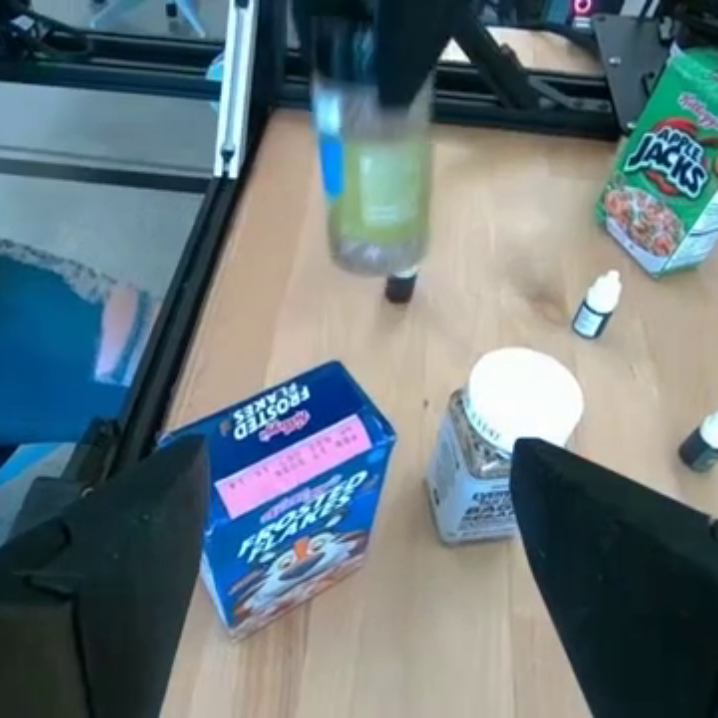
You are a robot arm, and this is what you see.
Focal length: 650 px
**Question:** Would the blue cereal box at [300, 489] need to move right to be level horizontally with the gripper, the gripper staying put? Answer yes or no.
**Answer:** yes

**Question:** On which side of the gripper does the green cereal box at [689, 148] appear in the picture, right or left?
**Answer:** right

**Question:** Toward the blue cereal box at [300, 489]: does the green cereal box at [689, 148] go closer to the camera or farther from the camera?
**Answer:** closer

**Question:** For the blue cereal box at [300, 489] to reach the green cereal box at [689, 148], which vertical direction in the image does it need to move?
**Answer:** up

